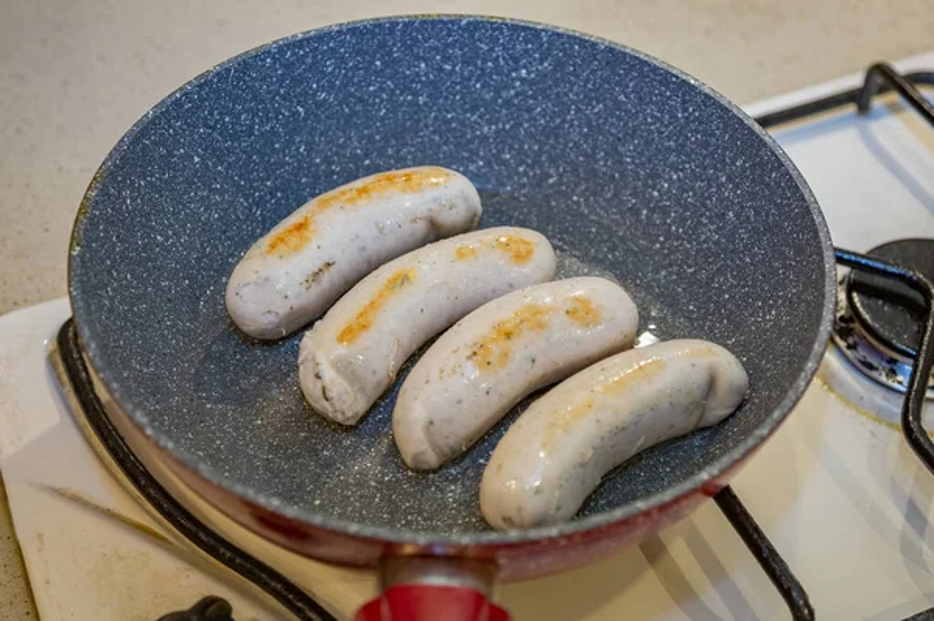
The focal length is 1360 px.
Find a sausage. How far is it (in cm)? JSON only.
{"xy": [604, 427], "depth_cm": 50.9}
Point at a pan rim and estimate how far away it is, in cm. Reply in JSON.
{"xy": [467, 537], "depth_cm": 43.4}
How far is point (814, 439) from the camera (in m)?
0.57
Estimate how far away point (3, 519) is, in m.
0.55
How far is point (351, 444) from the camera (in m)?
0.55
